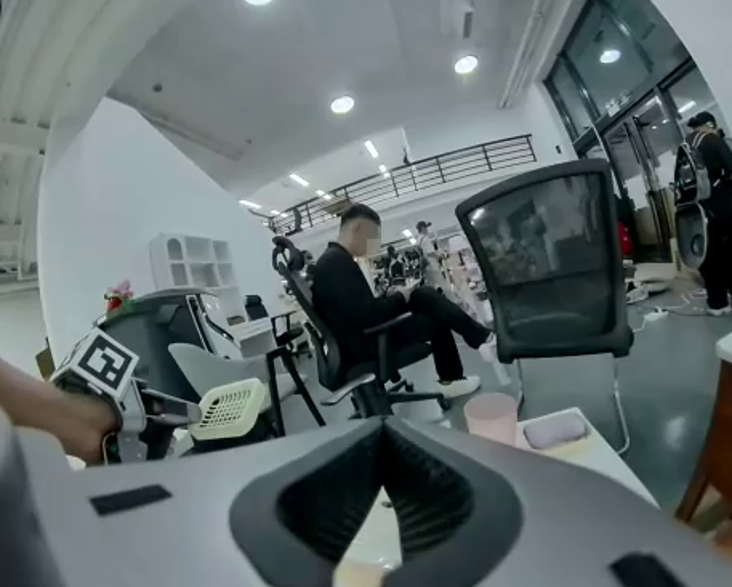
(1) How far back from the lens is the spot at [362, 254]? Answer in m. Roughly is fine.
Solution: 1.2
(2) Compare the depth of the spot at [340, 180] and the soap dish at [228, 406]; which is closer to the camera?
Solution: soap dish at [228, 406]
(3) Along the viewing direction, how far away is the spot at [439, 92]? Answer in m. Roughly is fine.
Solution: 4.9
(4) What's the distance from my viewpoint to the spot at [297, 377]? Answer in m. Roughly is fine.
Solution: 1.1
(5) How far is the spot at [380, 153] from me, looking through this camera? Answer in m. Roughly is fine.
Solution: 6.3
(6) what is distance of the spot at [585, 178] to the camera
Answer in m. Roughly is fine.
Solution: 0.5
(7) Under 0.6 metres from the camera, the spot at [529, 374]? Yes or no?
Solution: no
